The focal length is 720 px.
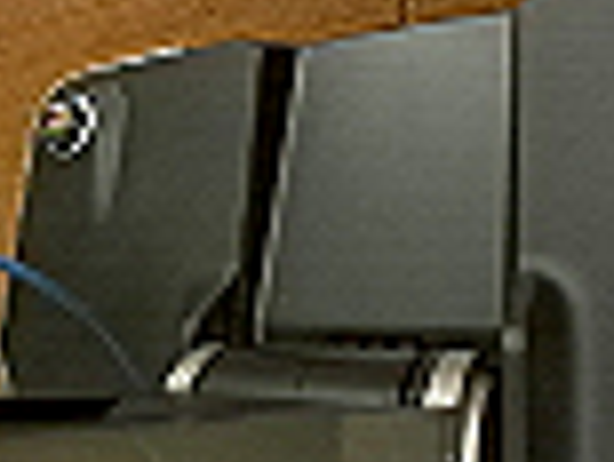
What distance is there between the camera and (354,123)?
520mm

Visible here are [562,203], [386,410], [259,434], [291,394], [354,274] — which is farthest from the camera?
[354,274]

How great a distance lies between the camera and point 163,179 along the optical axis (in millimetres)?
541

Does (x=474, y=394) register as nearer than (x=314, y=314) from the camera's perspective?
Yes

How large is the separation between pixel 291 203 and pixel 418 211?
9.6cm

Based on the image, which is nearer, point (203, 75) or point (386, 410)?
point (386, 410)

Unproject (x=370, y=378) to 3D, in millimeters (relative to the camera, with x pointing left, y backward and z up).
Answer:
(-31, -347, -72)

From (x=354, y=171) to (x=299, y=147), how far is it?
51mm

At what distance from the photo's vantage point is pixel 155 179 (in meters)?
0.545

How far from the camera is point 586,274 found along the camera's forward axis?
39.6 cm

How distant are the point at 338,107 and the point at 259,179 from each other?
8.0 cm

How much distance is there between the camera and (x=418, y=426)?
0.316 m

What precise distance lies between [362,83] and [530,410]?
263mm

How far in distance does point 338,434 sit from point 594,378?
0.595 ft

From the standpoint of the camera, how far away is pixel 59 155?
59.2 cm

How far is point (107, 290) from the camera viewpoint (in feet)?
1.775

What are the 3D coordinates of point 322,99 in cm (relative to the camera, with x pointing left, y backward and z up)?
(-1.2, -53.8, 9.7)

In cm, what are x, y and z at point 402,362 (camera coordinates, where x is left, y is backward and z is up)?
(-4.7, -35.1, -6.5)

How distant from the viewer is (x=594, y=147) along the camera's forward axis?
40.9 cm

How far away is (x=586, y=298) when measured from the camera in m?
0.393

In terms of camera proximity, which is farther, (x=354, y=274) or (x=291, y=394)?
(x=354, y=274)

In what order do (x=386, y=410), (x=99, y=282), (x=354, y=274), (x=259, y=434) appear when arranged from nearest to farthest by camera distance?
1. (x=259, y=434)
2. (x=386, y=410)
3. (x=354, y=274)
4. (x=99, y=282)

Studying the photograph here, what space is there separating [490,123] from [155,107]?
25.3 centimetres
